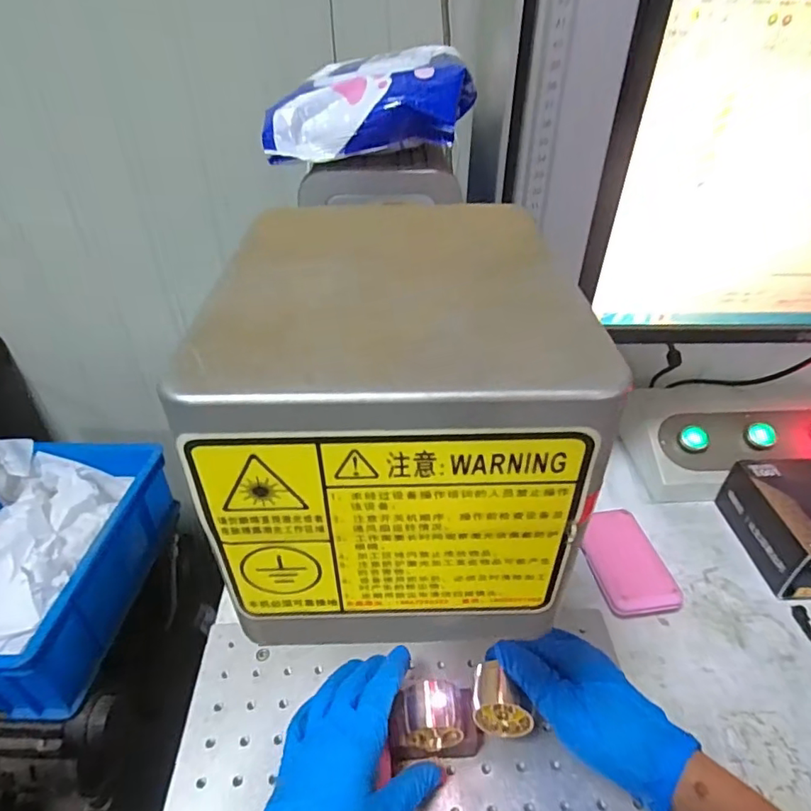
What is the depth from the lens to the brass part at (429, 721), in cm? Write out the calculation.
Edge pixels: (433, 679), (433, 754)
Actual size across the view ≈ 5.1 cm
Size in pixels = 754 - 679 = 75 px
Focal length ≈ 530 px
Distance from the camera = focal length × actual size / size in pixels = 530 × 5.1 / 75 = 36.0 cm
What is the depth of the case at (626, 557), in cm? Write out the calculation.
Edge pixels: (594, 512), (654, 615)
Actual size across the view ≈ 11.1 cm
Size in pixels = √((654 - 594)² + (615 - 512)²) = 119 px
Distance from the camera = focal length × actual size / size in pixels = 530 × 11.1 / 119 = 49.4 cm
